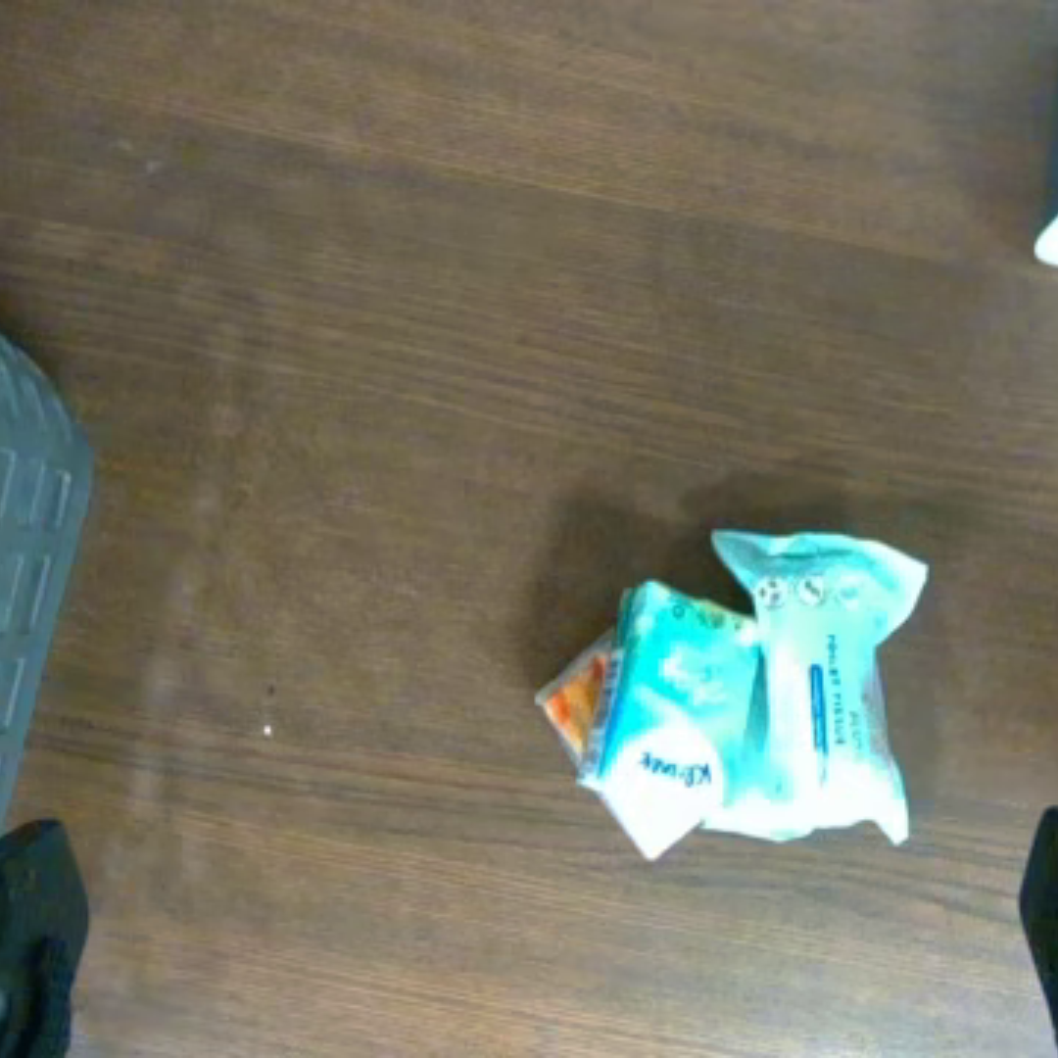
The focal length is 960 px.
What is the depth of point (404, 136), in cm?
40.6
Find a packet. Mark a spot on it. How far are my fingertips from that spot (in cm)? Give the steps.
Where the fingertips would meet: at (550, 868), depth ≈ 9.5 cm
Packet: at (836, 586), depth ≈ 35.1 cm
Ahead = object depth − fingertip depth = 35.1 − 9.5 = 25.6 cm
Right of the fingertips ≈ 10.3 cm
Down from the fingertips ≈ -1.3 cm
Straight-line distance = √(ahead² + right² + down²) = √(25.6² + 10.3² + (-1.3)²) = 27.6 cm
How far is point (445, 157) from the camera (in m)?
0.405
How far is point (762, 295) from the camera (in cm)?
40.3
